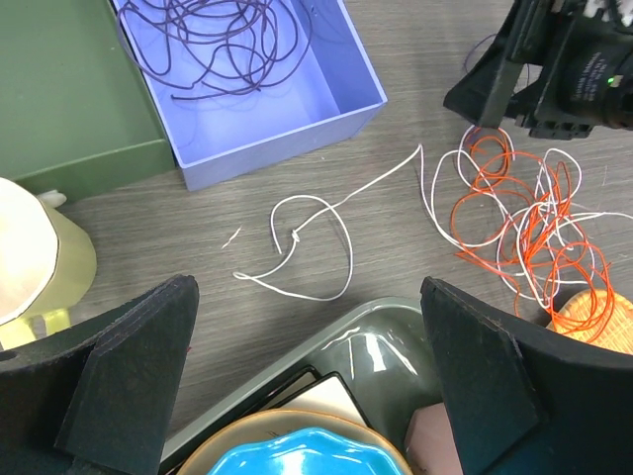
What's the forward offset of the green box at (82, 134) from the fingertips along the tool axis (cm)?
About 18.8 cm, forward only.
Is the blue box at (225, 138) within a radius of 10 cm around the gripper fingertips?
No
Please say whether the green box at (82, 134) lies to the right of the robot's hand.
No
